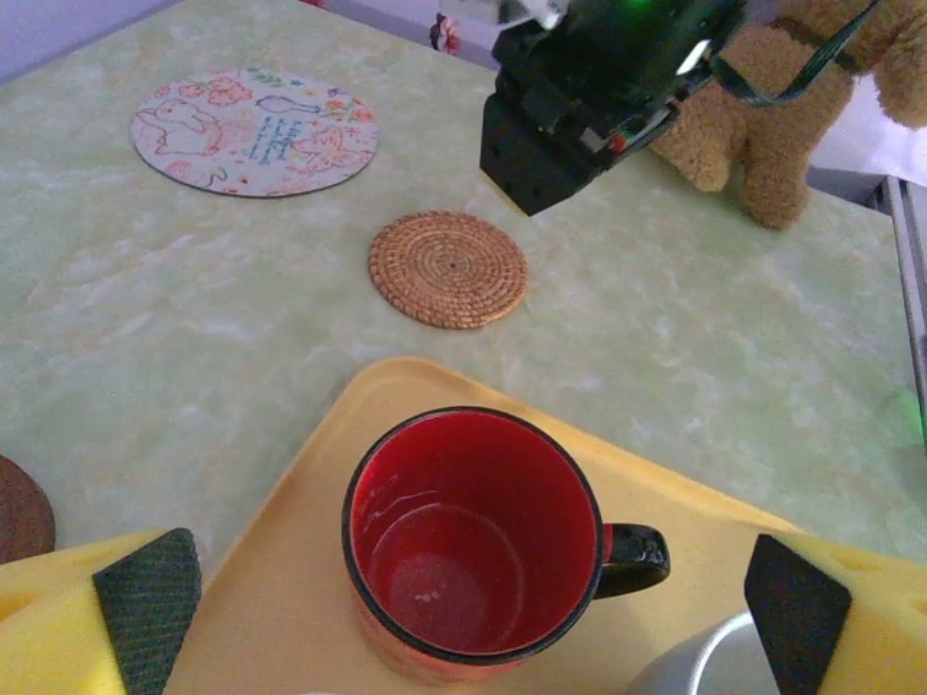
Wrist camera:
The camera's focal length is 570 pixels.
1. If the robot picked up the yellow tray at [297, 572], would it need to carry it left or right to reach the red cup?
Right.
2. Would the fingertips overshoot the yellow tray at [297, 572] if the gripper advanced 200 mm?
Yes.
